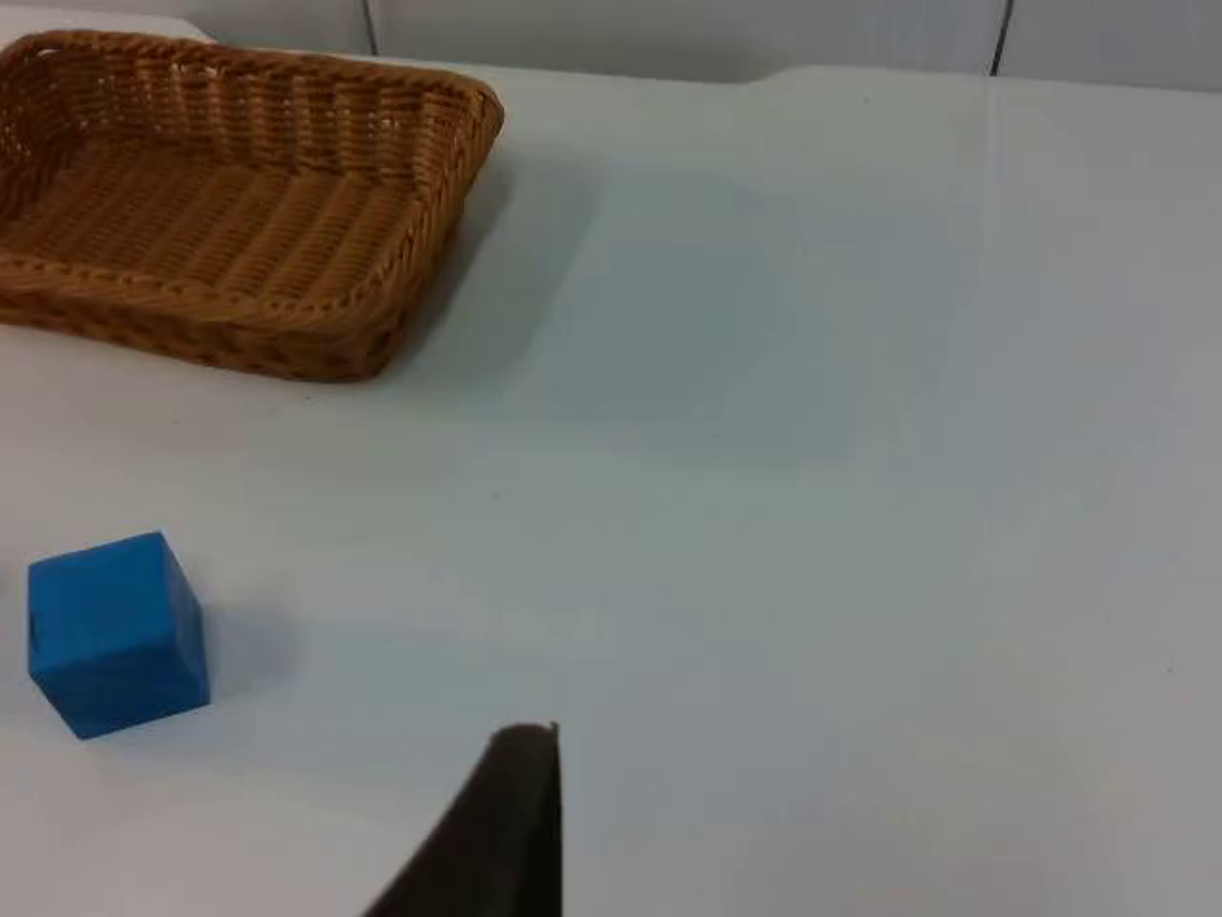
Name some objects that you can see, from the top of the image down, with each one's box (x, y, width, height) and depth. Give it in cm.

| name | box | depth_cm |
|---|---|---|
| brown wicker basket | [0, 32, 502, 348] | 62.9 |
| blue cube | [29, 533, 181, 206] | 40.9 |

